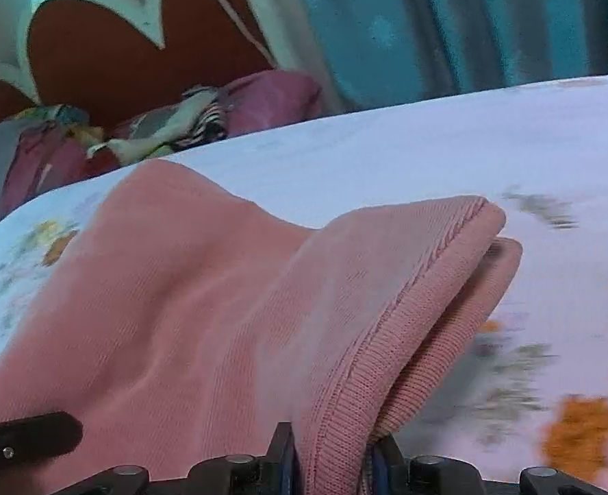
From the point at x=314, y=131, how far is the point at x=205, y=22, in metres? 1.03 metres
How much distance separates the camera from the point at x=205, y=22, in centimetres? 135 centimetres
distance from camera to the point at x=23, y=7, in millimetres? 1514 millimetres
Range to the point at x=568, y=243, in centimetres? 28 centimetres
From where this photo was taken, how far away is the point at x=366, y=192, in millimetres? 402 millimetres
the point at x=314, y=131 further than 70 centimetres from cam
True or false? false
